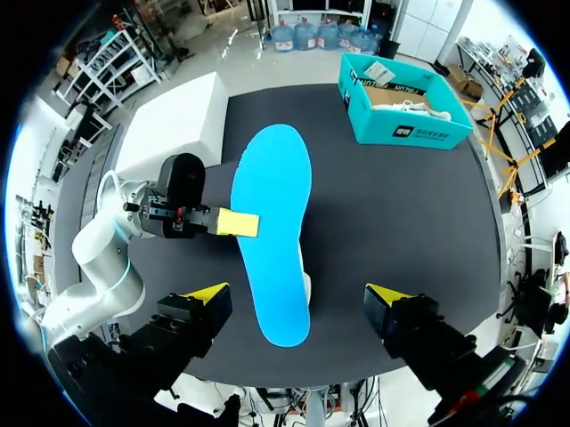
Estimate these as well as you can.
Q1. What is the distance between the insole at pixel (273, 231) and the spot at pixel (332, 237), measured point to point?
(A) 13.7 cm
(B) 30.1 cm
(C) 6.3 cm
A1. (B) 30.1 cm

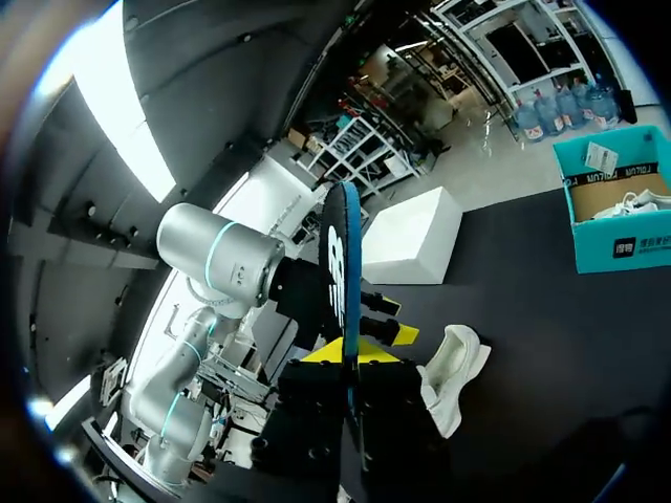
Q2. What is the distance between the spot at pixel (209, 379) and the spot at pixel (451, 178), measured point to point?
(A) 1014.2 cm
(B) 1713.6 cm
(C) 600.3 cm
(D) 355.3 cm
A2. (D) 355.3 cm

